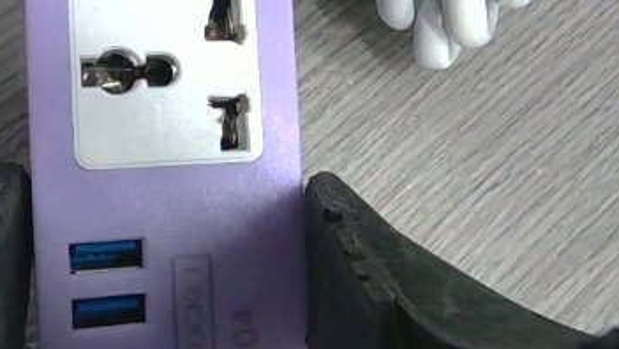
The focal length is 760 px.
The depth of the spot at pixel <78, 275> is one hundred twenty-five millimetres.
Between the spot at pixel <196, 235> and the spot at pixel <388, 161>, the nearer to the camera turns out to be the spot at pixel <196, 235>.
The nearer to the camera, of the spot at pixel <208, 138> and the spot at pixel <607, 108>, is the spot at pixel <208, 138>.
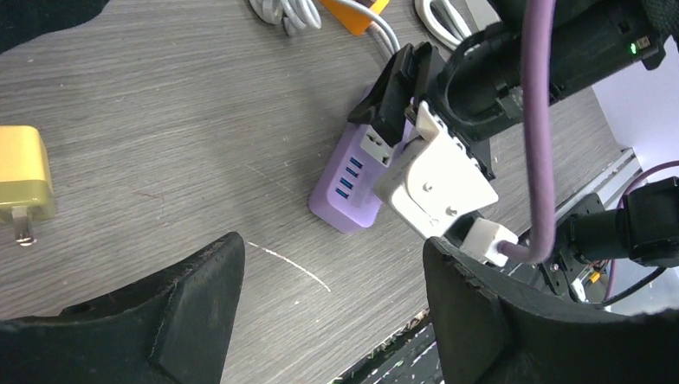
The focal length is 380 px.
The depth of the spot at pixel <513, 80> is two hundred twelve millimetres.
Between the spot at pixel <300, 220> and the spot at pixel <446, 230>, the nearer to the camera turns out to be the spot at pixel <446, 230>.
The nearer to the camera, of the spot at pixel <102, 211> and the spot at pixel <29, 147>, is the spot at pixel <29, 147>.
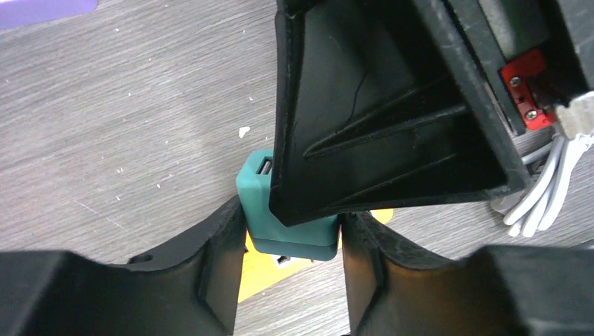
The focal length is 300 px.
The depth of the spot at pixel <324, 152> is eighty-seven millimetres.
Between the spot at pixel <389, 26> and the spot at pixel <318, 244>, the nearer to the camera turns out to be the spot at pixel <389, 26>.
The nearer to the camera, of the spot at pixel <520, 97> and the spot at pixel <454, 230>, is the spot at pixel <520, 97>.
